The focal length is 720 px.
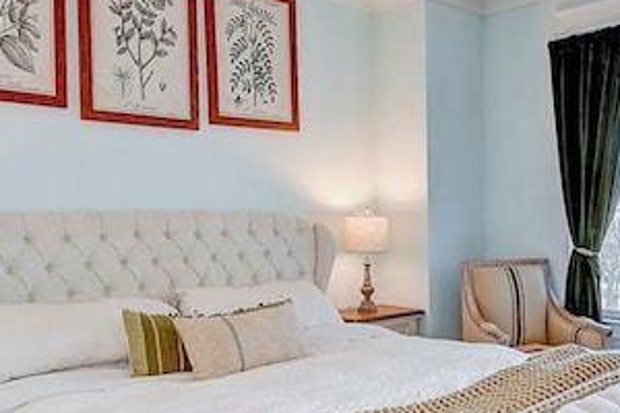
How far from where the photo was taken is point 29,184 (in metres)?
3.62

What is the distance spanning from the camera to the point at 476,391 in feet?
8.18

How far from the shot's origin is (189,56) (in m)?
4.13

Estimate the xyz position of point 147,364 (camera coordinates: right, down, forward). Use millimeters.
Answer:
(-624, 626, 2994)

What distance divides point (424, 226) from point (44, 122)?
229 centimetres

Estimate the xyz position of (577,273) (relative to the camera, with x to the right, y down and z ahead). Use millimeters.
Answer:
(1694, 426, 4377)

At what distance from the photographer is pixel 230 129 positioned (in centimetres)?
432

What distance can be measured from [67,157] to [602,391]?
106 inches

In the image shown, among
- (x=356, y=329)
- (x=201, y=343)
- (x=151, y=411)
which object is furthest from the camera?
(x=356, y=329)

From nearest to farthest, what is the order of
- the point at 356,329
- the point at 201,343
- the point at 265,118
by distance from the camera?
the point at 201,343 < the point at 356,329 < the point at 265,118

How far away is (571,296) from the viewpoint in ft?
14.5

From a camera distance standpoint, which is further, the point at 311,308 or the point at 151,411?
the point at 311,308

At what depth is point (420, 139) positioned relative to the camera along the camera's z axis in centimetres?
472

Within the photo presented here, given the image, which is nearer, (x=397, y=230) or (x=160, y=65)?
(x=160, y=65)

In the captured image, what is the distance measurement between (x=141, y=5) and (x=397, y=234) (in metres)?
2.12

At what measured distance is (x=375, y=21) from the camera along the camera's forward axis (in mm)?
5050

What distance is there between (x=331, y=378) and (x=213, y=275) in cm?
141

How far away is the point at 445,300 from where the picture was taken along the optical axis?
188 inches

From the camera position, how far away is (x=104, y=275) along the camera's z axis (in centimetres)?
363

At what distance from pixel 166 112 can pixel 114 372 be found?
151cm

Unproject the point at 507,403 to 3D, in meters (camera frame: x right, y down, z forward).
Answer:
(0.65, 0.65, 2.30)

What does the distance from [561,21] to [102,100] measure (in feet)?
9.35

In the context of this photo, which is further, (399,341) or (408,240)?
(408,240)
